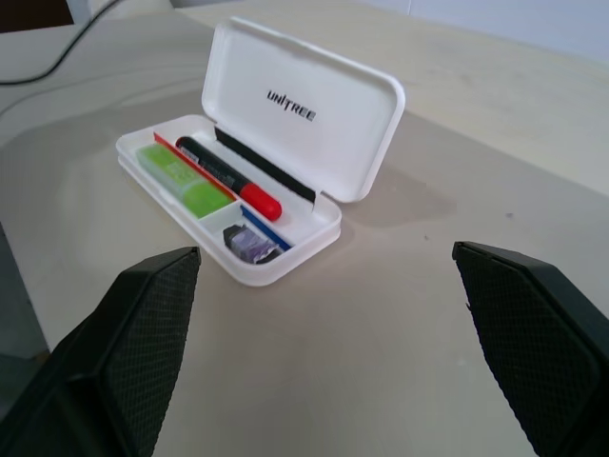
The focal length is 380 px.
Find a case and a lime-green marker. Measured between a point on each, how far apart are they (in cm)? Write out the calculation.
Case: pixel (328, 137), depth ≈ 26.6 cm
Lime-green marker: pixel (200, 195), depth ≈ 26.3 cm
Offset across the image ≈ 9.9 cm
Depth offset = 26.6 - 26.3 = 0.3 cm
Distance = √(offset across the image² + depth offset²) = √(9.9² + 0.3²) = 9.9 cm
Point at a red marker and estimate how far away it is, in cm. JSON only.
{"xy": [204, 157], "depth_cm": 29.7}
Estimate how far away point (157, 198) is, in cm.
27.6
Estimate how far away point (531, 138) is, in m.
0.39
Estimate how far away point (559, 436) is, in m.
0.06
